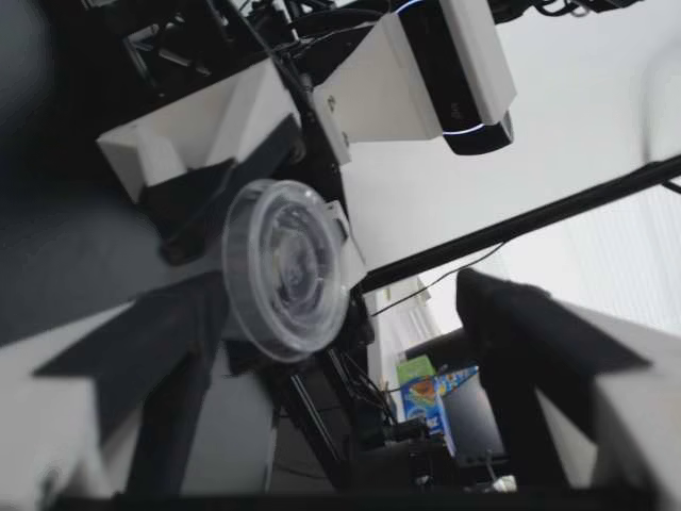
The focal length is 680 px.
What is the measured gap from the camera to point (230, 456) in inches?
21.30

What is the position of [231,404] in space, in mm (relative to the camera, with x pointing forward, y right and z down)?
(574, -110, 129)

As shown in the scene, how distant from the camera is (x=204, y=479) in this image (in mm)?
488

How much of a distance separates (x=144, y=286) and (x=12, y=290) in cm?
13.7

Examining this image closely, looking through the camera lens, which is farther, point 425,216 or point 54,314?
point 425,216

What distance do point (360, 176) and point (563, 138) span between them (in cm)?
24.5

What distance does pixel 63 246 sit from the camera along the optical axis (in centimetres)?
43.1

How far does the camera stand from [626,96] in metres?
0.774

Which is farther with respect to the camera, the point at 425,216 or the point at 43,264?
the point at 425,216

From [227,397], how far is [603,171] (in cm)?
51.0

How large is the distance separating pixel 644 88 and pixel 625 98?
0.076 feet

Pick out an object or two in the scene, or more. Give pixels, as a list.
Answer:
- cup [284,266]

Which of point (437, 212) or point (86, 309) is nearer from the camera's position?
point (86, 309)

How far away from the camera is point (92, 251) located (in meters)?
0.461

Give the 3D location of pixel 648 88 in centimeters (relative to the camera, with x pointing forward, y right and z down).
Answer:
(77.1, 32.6, -18.6)

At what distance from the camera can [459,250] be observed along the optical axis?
0.816 meters

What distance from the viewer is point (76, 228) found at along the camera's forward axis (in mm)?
452

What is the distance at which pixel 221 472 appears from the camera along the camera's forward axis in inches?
20.32
